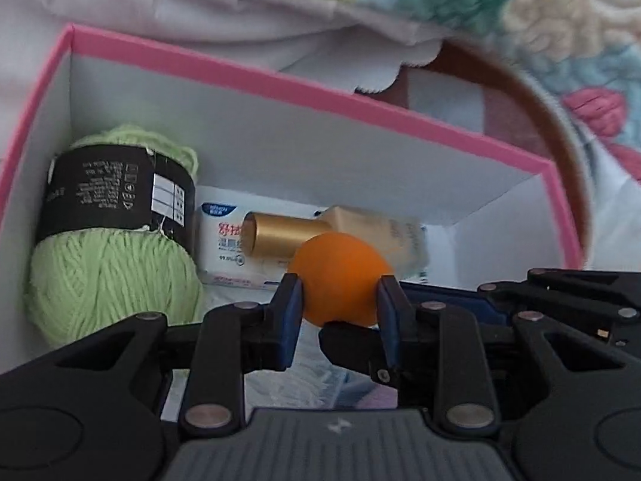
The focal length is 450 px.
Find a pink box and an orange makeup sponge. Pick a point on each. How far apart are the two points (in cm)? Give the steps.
Pink box: pixel (290, 138), depth ≈ 22.3 cm
Orange makeup sponge: pixel (337, 268), depth ≈ 15.0 cm
Difference across the image ≈ 5.6 cm
Depth difference = 22.3 - 15.0 = 7.3 cm
Straight-line distance = √(difference across the image² + depth difference²) = √(5.6² + 7.3²) = 9.2 cm
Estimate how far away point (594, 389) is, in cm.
6.0
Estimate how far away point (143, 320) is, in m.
0.090
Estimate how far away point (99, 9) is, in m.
0.182
